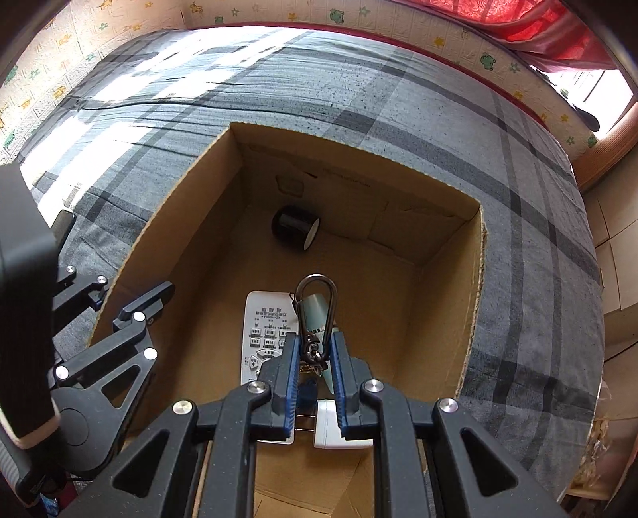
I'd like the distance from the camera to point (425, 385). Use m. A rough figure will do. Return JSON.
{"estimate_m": 0.14}

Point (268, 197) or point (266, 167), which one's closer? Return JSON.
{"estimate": "point (266, 167)"}

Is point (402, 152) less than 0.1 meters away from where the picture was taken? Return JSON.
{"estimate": false}

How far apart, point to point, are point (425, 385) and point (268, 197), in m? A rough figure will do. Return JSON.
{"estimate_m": 0.22}

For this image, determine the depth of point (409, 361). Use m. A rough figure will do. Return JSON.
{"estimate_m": 0.19}

